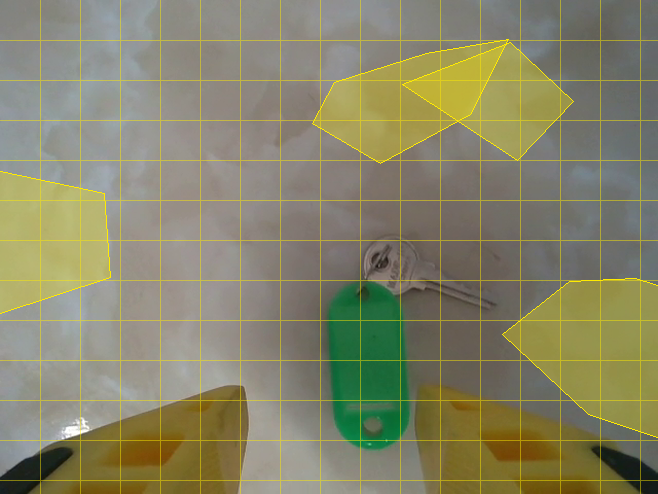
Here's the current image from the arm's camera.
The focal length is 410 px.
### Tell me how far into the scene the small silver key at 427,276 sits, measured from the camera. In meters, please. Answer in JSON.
{"estimate_m": 0.12}

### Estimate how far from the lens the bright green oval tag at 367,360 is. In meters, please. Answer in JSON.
{"estimate_m": 0.12}

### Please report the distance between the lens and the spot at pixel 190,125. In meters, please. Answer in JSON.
{"estimate_m": 0.13}

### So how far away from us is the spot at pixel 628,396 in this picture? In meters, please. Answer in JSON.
{"estimate_m": 0.12}

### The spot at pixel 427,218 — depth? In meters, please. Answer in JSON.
{"estimate_m": 0.13}

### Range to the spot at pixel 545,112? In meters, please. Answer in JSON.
{"estimate_m": 0.13}

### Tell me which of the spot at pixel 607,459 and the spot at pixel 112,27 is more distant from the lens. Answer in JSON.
{"estimate": "spot at pixel 112,27"}

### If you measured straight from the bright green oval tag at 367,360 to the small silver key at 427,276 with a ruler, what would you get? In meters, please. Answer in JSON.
{"estimate_m": 0.03}

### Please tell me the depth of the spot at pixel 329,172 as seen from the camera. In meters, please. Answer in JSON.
{"estimate_m": 0.13}

